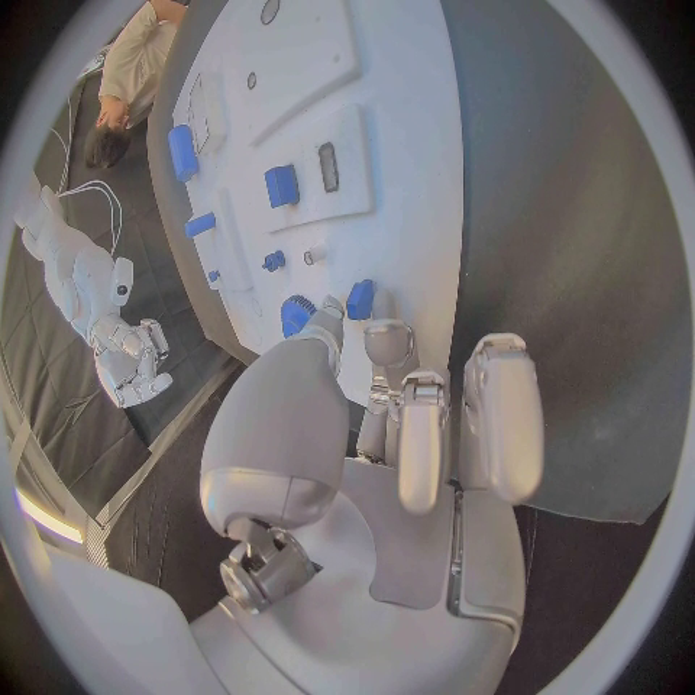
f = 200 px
<question>Is the small peg at (359, 301) more distant from the camera than 0.3 m?</question>
<answer>no</answer>
<question>Please estimate how far the spot at (349, 313) lies from the small peg at (359, 301). Report lengths in meters. Just the number.</question>
<answer>0.009</answer>
<question>The spot at (349, 313) — depth? Report lengths in meters. Just the number.</question>
<answer>0.131</answer>
